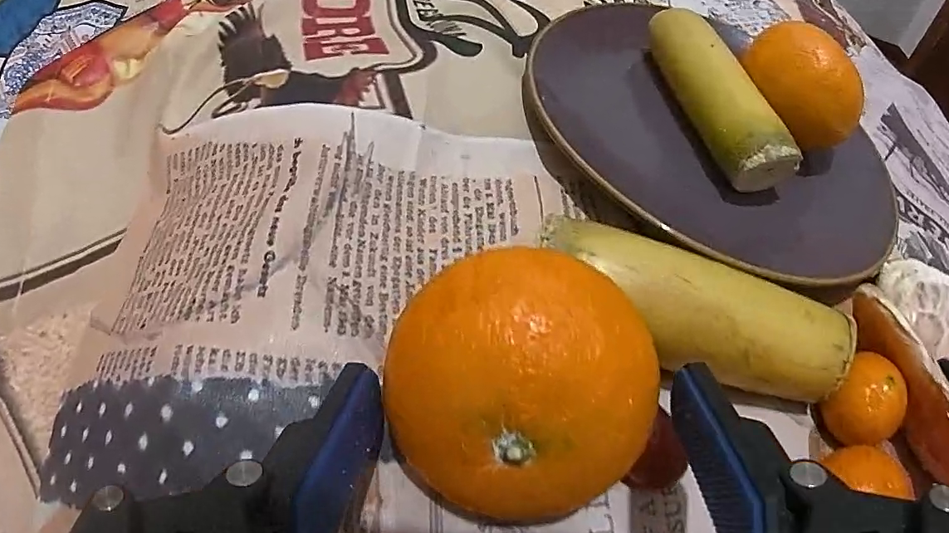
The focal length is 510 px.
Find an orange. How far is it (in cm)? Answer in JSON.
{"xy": [520, 362], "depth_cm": 9.3}
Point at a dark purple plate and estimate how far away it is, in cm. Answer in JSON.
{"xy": [824, 231], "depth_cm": 20.0}
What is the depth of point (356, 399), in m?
0.097
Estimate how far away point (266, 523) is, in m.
0.063
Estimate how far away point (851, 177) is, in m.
0.225
